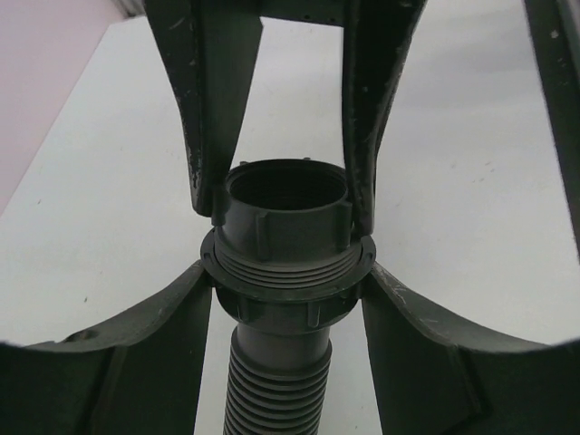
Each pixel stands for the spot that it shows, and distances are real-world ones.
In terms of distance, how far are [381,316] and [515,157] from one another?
290 millimetres

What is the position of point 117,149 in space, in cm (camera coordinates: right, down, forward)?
(-25.4, -10.3, 50.7)

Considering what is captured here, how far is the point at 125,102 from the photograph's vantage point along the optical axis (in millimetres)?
557

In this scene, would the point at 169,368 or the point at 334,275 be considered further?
the point at 334,275

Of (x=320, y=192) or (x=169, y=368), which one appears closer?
(x=169, y=368)

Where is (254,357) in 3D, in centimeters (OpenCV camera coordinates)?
(-1.5, 5.4, 14.0)

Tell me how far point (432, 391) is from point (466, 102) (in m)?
0.37

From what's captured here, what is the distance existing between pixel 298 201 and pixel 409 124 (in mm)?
266

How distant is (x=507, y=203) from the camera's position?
30.7 cm

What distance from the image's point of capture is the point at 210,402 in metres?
0.30

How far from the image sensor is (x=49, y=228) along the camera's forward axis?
0.47 meters

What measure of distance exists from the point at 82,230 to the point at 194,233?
17.2 centimetres

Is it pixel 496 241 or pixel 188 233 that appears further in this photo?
pixel 188 233

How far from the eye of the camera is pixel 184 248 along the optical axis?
389 millimetres

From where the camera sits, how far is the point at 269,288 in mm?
122

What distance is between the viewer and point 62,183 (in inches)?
20.04

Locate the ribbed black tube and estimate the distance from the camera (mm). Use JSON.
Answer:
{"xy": [276, 391], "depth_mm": 140}

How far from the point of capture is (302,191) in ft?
0.52
